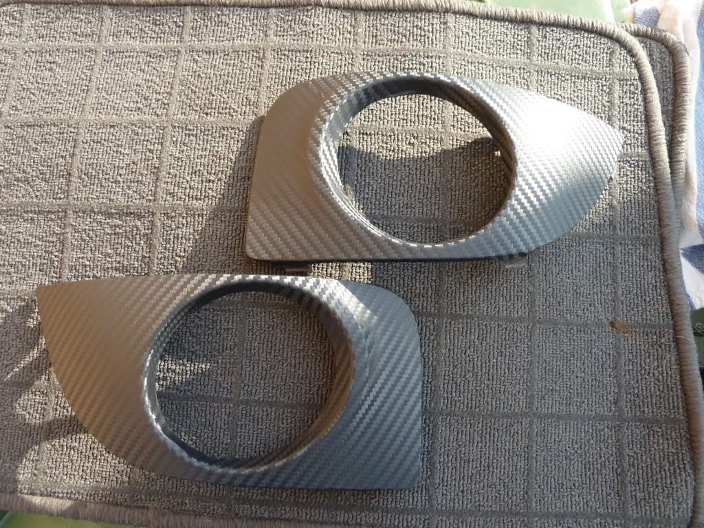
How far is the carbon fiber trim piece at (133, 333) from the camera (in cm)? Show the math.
Opposite edges: (55, 377), (422, 377)
True span ≈ 21.7 cm
Apparent span = 422 − 55 = 367 px
Focal length ≈ 510 px
Depth = focal length × true span ÷ apparent span = 510 × 21.7 ÷ 367 = 30.2 cm
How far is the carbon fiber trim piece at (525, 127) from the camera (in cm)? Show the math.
Opposite edges: (254, 165), (616, 165)
True span ≈ 22.9 cm
Apparent span = 616 − 254 = 362 px
Depth = focal length × true span ÷ apparent span = 510 × 22.9 ÷ 362 = 32.3 cm
